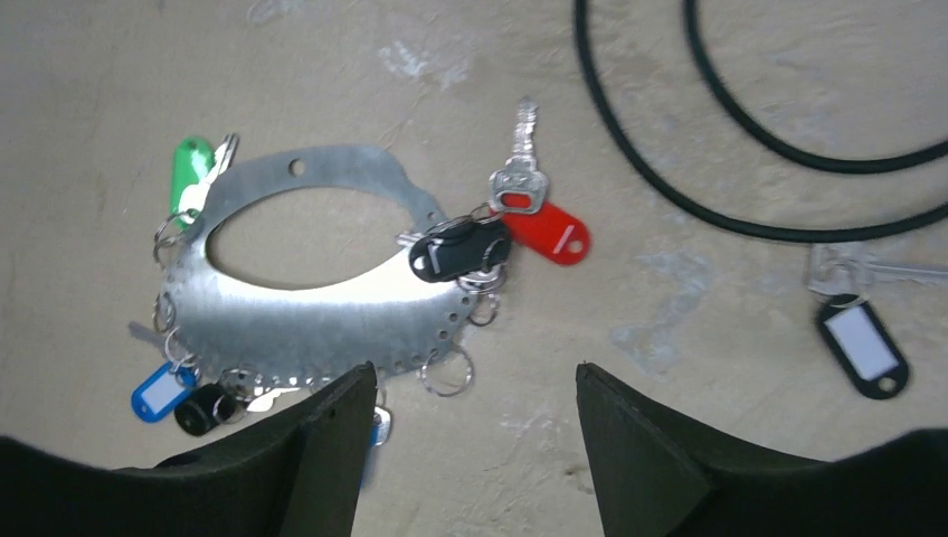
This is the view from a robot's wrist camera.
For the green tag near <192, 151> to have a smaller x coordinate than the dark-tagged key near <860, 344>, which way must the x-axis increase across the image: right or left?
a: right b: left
a
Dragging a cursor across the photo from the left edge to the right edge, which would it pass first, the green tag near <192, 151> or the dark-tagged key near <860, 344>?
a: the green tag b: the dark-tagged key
a
